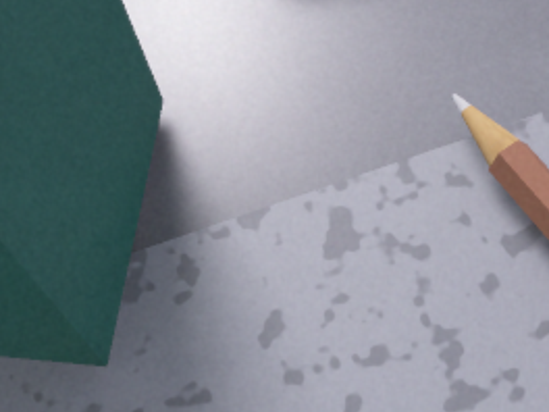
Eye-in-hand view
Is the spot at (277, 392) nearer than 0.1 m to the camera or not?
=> no
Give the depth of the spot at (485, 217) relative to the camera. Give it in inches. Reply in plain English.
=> The z-distance from the camera to the spot at (485, 217) is 7.8 in.
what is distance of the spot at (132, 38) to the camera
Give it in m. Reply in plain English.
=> The spot at (132, 38) appears at a camera distance of 0.194 m.
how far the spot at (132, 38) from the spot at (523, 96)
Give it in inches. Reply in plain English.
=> Measured in 3D, the distance from the spot at (132, 38) to the spot at (523, 96) is 2.8 in.
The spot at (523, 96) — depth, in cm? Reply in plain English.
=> From the viewpoint of this photo, the spot at (523, 96) is 21.0 cm away.
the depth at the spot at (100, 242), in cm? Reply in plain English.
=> The distance from the camera to the spot at (100, 242) is 18.6 cm.
